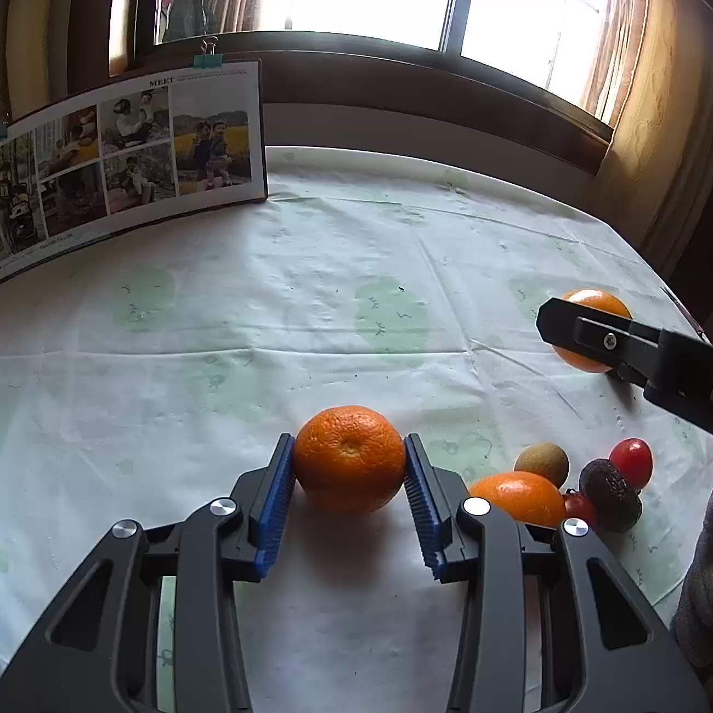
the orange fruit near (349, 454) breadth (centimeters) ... 3.7
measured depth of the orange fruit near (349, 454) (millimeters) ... 102
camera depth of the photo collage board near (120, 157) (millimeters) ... 199
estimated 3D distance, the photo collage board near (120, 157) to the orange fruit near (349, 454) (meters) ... 0.295
